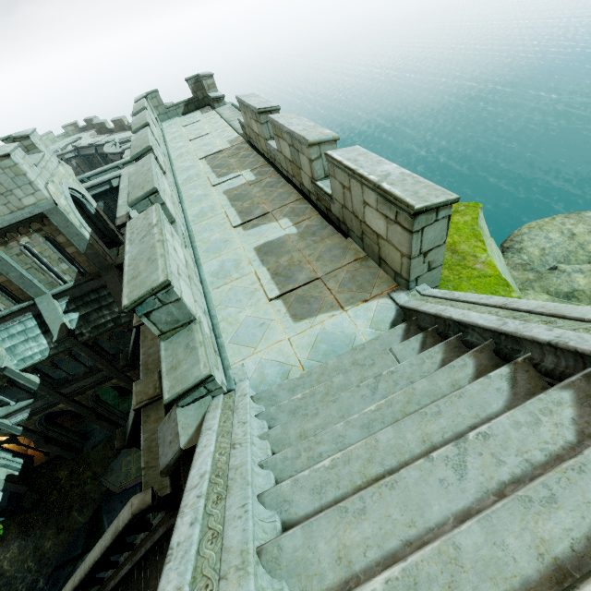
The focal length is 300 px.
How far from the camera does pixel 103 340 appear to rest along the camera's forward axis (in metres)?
19.6

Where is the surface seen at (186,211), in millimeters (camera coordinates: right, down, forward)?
(-2831, -2186, 7645)

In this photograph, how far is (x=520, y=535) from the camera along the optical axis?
1265 mm

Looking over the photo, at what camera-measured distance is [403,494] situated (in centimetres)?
162

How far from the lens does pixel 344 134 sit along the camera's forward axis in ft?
245

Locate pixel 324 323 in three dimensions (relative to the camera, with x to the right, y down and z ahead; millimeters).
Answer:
(416, 403, 4230)

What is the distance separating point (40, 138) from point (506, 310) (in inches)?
741

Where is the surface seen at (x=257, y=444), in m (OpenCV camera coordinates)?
(-0.34, 1.32, 2.62)

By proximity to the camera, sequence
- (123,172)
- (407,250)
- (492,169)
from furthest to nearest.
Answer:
(492,169) → (123,172) → (407,250)

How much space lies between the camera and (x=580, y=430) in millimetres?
1644

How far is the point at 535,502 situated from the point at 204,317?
3978 millimetres

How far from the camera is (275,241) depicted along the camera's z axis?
5.88 metres

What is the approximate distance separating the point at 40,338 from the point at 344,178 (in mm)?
17379

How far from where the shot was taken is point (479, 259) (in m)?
5.03

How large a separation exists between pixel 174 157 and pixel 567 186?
59364mm

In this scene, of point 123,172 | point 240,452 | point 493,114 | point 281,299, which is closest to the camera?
point 240,452

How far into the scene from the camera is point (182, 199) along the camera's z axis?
8.20 metres

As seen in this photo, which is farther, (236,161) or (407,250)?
(236,161)

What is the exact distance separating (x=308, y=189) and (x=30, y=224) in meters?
12.9

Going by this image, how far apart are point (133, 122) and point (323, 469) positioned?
1281 centimetres

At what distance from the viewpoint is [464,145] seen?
6675 centimetres

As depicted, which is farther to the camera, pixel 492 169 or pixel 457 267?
pixel 492 169

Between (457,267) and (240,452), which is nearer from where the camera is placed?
(240,452)
